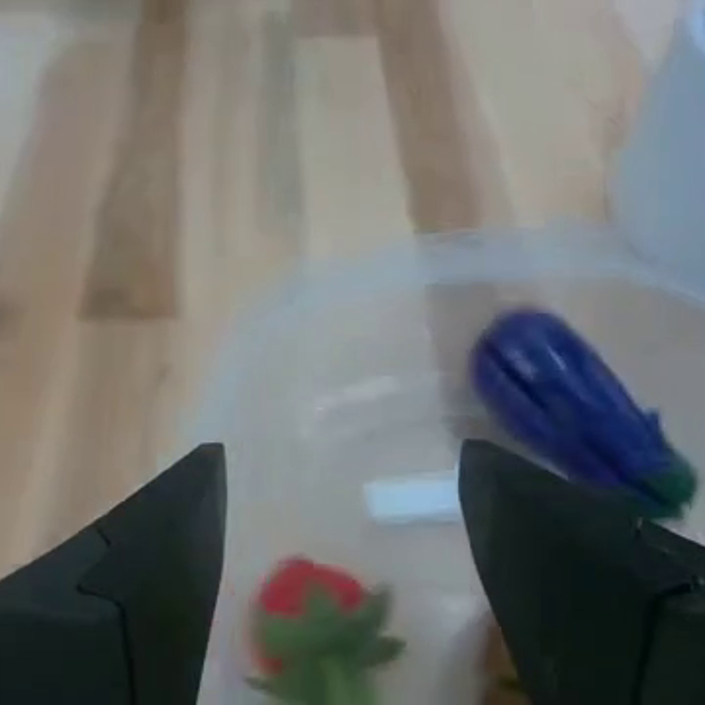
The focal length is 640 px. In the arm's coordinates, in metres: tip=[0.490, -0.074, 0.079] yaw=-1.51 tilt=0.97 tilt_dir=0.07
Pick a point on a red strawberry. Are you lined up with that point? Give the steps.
Red strawberry: at (320, 617)
Going straight down, the gripper lands at: (330, 569)
Gap right in the image ≈ -0.003 m
Gap up in the image ≈ -0.012 m
Image right, in the arm's axes = (cos(yaw), sin(yaw)) = (cos(-1.51), sin(-1.51)) = (0.061, -0.998)
Image up, in the arm's axes = (-sin(yaw), cos(yaw)) = (0.998, 0.061)
Move = gap right × image right + gap up × image up = -0.003 × (0.061, -0.998) + (-0.012) × (0.998, 0.061) = (-0.012, 0.002) m
Goal = tip + move = (0.490, -0.074) + (-0.012, 0.002) = (0.478, -0.072) m
Length of the move = √((-0.012)² + 0.002²) = 0.012 m
Lined up (within 0.02 m)? 0.012 < 0.02, so yes
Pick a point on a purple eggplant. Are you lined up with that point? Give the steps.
Purple eggplant: at (576, 414)
Going straight down, the gripper lands at: (330, 569)
Gap right in the image ≈ 0.068 m
Gap up in the image ≈ 0.039 m
Image right, in the arm's axes = (cos(yaw), sin(yaw)) = (cos(-1.51), sin(-1.51)) = (0.061, -0.998)
Image up, in the arm's axes = (-sin(yaw), cos(yaw)) = (0.998, 0.061)
Move = gap right × image right + gap up × image up = 0.068 × (0.061, -0.998) + 0.039 × (0.998, 0.061) = (0.043, -0.065) m
Goal = tip + move = (0.490, -0.074) + (0.043, -0.065) = (0.533, -0.139) m
Length of the move = √(0.043² + (-0.065)²) = 0.078 m
Lined up (within 0.02 m)? 0.078 ≥ 0.02, so no
